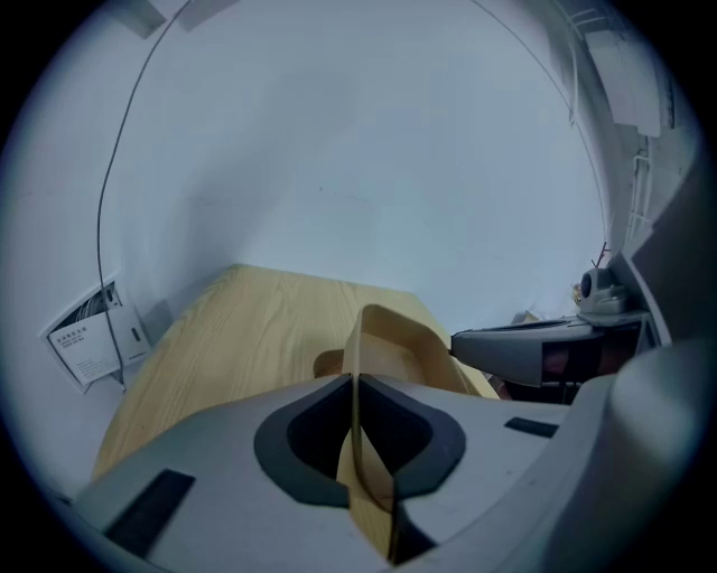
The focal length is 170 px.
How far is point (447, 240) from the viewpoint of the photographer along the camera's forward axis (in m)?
0.523

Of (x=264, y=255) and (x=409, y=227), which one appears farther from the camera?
(x=409, y=227)

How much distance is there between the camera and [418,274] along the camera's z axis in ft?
1.851

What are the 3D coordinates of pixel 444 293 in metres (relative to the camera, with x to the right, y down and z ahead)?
(0.341, 0.029, 0.628)

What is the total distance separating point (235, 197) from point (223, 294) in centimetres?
25.2

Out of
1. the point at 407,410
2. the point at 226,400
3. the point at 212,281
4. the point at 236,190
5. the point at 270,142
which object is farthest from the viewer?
the point at 212,281

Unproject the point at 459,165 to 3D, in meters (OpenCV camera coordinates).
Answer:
(0.315, -0.377, 0.410)

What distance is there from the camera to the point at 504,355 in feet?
0.262

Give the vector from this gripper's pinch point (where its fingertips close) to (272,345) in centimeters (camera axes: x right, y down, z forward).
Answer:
(-14.5, 4.1, 13.7)

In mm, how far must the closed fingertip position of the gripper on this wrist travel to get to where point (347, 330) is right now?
229

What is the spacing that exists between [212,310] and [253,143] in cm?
39.4

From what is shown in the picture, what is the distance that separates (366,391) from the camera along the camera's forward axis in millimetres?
93

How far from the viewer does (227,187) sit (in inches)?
13.00

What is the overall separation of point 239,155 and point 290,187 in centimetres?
16.1

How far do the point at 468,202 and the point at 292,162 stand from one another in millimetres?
544

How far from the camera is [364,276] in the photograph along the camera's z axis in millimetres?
529

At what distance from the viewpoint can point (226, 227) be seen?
37.5 centimetres

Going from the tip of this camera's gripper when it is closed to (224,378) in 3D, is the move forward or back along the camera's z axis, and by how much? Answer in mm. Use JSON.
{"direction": "forward", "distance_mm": 61}

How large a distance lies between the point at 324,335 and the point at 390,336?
15.1cm

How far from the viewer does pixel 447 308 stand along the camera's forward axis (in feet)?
2.204

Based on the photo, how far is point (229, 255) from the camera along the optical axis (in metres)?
0.409

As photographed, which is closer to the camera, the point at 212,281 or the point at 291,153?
the point at 291,153

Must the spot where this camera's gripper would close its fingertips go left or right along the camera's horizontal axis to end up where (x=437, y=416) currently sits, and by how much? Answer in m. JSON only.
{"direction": "right", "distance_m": 0.023}

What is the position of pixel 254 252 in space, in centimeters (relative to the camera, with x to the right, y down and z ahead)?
(-28.8, -9.6, 42.5)

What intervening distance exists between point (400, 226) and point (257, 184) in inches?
15.95

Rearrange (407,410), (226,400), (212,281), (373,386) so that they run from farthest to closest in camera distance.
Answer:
(212,281), (226,400), (373,386), (407,410)
